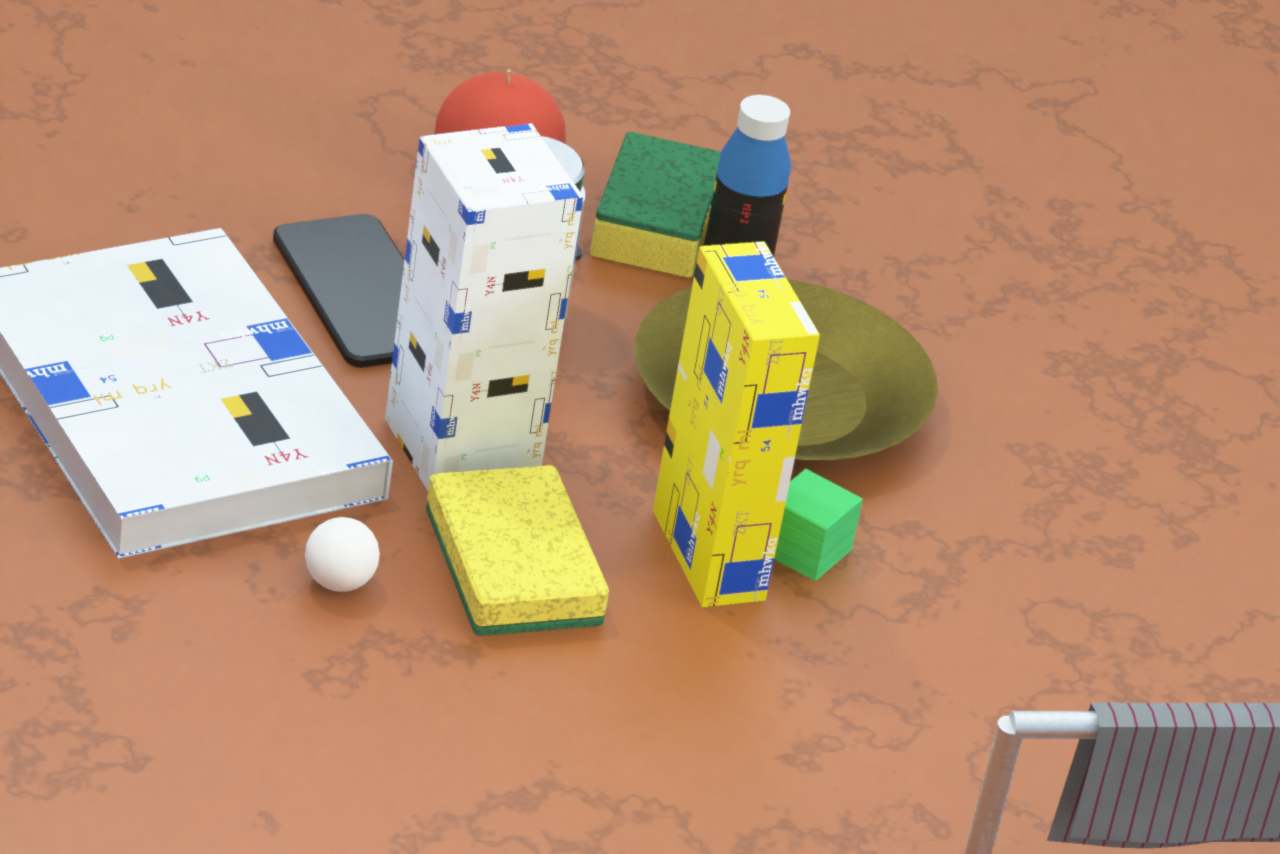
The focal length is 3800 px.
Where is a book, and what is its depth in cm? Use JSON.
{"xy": [180, 394], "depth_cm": 212.8}
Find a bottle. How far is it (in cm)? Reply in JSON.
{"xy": [752, 177], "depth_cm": 228.5}
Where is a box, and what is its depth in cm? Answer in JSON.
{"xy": [482, 301], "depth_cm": 205.8}
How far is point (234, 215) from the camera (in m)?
2.33
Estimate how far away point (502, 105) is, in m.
2.33
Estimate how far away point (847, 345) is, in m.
2.29
